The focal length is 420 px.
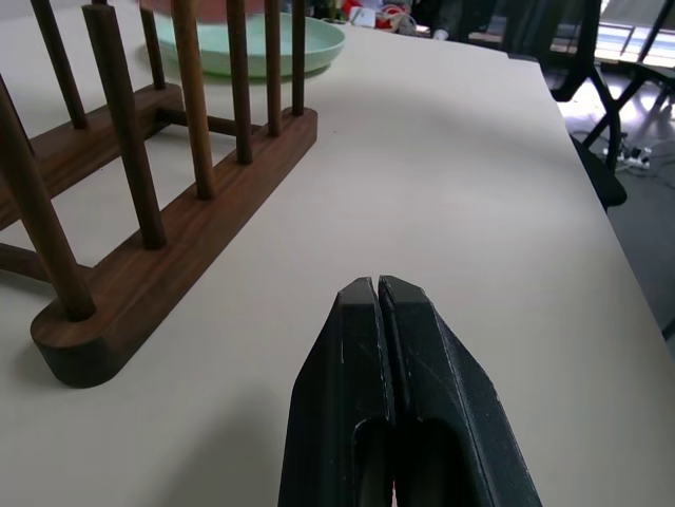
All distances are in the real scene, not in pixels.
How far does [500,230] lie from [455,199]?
34mm

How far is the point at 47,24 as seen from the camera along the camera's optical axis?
0.668ft

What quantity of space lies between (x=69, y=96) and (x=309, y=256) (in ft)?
0.529

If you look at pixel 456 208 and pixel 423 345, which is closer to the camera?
pixel 423 345

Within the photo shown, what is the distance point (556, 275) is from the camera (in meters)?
0.196

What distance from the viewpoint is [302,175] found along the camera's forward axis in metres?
0.246

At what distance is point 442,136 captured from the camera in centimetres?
30.7

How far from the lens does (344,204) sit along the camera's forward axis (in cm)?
22.6

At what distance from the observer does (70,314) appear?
0.420 ft

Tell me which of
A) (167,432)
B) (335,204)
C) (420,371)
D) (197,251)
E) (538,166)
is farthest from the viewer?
(538,166)

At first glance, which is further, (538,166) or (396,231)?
(538,166)

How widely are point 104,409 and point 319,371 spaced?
9.5 cm

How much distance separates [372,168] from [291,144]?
5.2 centimetres

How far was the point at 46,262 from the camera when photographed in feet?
0.386

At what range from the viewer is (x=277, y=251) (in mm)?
192

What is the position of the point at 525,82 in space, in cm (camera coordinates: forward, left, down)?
(44.5, -20.3, -18.6)

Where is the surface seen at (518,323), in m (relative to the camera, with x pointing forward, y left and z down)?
(0.169, -0.074, 0.028)

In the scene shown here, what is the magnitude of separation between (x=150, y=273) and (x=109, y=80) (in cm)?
6.5

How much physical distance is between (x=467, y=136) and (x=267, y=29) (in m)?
0.172

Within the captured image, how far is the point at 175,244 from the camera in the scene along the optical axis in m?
0.164

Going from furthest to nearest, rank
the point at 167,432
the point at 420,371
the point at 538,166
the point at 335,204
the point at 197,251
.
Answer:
the point at 538,166, the point at 335,204, the point at 197,251, the point at 167,432, the point at 420,371

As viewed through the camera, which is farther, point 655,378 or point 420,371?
point 655,378

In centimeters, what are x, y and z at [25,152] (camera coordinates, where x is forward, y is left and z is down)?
(10.1, 7.6, -2.5)
